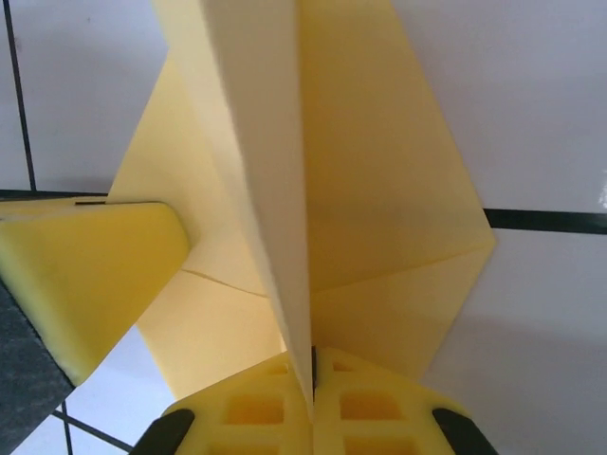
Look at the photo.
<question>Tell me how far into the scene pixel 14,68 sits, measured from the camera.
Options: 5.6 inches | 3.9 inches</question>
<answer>5.6 inches</answer>
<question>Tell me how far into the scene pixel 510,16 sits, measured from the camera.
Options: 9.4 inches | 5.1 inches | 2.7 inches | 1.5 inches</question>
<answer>2.7 inches</answer>
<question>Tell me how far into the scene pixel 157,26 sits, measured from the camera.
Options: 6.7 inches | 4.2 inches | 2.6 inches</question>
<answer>4.2 inches</answer>
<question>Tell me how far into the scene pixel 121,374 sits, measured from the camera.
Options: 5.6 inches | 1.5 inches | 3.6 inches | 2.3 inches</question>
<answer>5.6 inches</answer>
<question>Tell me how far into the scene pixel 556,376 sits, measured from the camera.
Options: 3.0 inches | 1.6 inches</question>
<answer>3.0 inches</answer>
